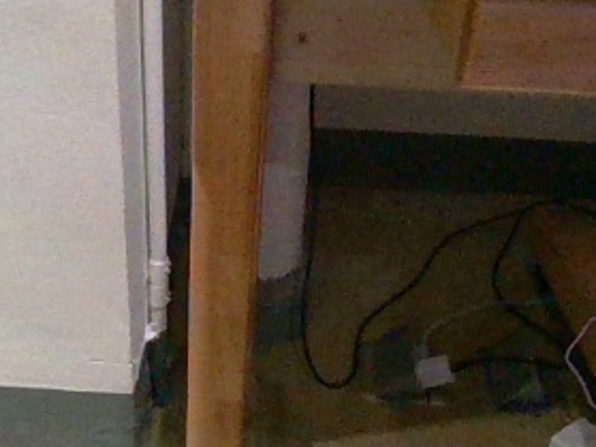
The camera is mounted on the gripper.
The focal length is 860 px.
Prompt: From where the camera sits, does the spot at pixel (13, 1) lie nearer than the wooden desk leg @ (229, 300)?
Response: no

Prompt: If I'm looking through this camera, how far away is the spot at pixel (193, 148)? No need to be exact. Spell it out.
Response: forty-seven centimetres

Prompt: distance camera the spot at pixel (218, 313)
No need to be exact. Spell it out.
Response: fifty-three centimetres

